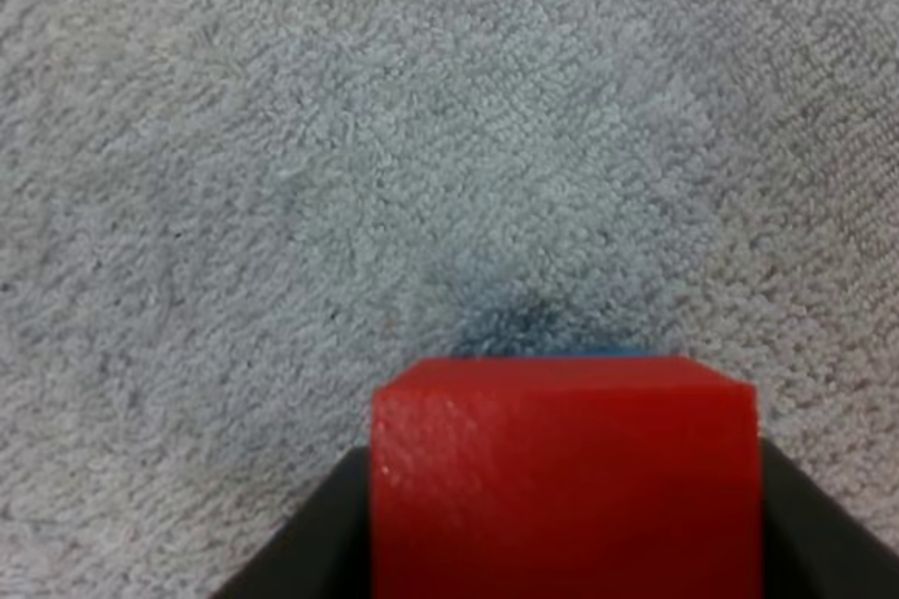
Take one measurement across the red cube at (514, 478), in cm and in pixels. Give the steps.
Actual span ≈ 3.9 cm
Edges: (372, 478), (758, 478)
Span in the image = 758 - 372 = 386 px
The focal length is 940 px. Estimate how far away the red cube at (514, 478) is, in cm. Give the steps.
Distance = focal length × actual span / span in the image = 940 × 3.9 / 386 = 9.5 cm
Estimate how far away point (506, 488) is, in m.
0.095
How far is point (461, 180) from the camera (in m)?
0.188
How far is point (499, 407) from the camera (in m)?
0.096
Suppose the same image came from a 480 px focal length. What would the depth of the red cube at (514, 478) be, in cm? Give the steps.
Distance = focal length × actual span / span in the image = 480 × 3.9 / 386 = 4.8 cm
